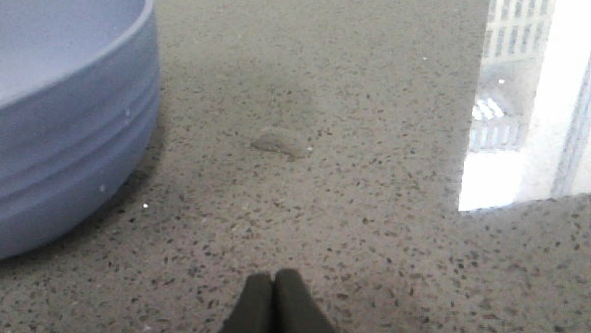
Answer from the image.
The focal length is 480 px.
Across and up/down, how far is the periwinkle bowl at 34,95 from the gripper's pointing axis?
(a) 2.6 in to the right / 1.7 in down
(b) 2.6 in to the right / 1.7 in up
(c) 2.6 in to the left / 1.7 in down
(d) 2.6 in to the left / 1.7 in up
(d) 2.6 in to the left / 1.7 in up
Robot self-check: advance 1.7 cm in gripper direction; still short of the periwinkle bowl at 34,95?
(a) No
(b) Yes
(b) Yes
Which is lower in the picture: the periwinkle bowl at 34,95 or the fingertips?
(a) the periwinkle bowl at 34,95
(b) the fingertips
(b) the fingertips
